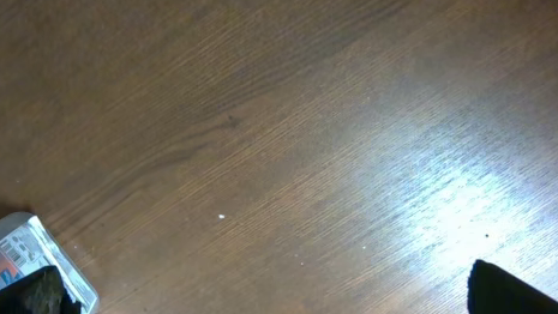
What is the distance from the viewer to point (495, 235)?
38.4 centimetres

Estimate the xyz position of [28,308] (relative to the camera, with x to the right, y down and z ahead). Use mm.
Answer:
(-48, 29, 72)

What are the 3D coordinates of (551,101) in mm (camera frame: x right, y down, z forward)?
(243, -50, 361)

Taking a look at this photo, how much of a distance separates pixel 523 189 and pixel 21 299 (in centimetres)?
41.2

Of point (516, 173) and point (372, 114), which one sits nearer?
point (372, 114)

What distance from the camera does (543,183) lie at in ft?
1.24

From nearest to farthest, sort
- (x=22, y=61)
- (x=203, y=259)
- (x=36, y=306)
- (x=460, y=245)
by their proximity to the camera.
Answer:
(x=36, y=306), (x=22, y=61), (x=203, y=259), (x=460, y=245)

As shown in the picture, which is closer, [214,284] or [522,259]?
[214,284]

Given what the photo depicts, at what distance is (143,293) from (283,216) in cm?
14.7

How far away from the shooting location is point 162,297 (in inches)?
13.99

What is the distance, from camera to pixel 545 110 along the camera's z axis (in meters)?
0.36

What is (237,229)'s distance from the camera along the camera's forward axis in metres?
0.35

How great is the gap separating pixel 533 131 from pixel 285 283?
265mm

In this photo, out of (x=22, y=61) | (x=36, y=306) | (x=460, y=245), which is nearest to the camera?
(x=36, y=306)

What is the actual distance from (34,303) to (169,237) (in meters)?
0.28

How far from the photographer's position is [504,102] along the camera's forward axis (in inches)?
14.02

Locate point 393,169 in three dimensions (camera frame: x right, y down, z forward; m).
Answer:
(0.101, 0.011, 0.357)

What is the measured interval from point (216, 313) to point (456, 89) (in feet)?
0.97

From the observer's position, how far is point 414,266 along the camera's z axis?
0.38m

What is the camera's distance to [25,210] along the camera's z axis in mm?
322

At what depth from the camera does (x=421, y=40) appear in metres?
0.34

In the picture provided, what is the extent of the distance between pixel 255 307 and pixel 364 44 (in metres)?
0.26

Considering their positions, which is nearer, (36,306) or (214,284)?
(36,306)
